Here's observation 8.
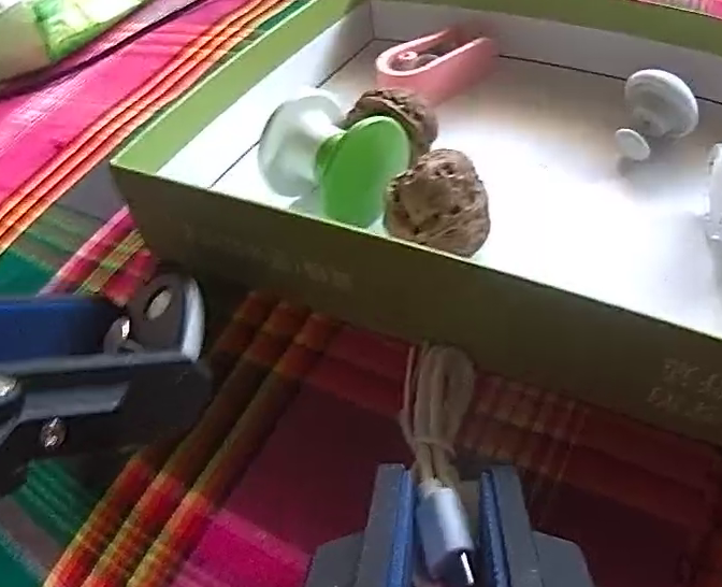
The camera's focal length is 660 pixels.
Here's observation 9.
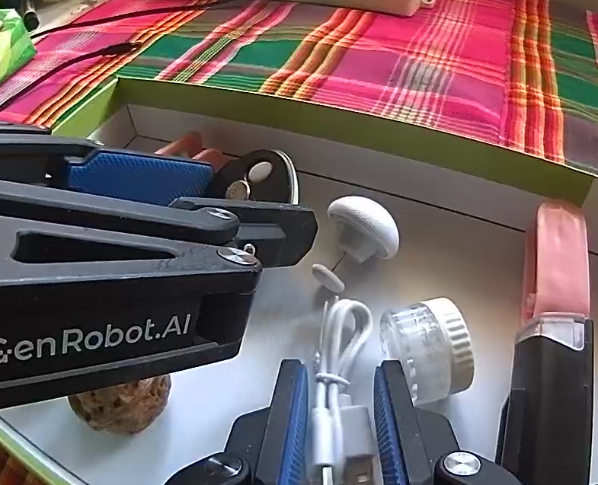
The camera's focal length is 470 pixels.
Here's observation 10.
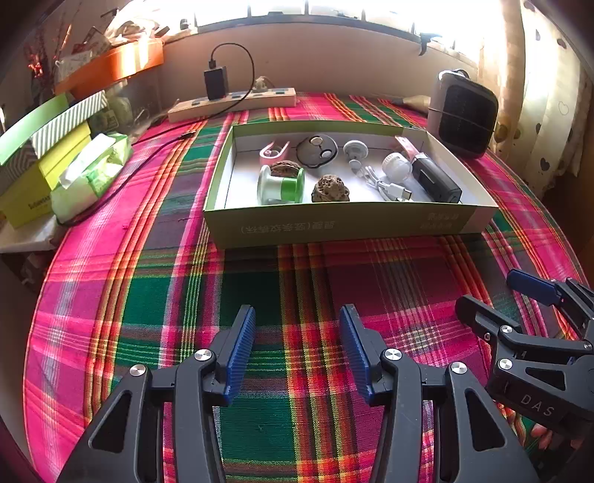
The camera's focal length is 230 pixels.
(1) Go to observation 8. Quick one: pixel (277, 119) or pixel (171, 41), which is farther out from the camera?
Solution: pixel (171, 41)
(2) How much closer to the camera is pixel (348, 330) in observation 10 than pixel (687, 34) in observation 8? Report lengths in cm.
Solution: 10.3 centimeters
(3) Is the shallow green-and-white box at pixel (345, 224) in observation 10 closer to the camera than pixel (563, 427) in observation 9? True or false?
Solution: false
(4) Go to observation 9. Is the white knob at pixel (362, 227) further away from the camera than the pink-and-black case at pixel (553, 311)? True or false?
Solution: true
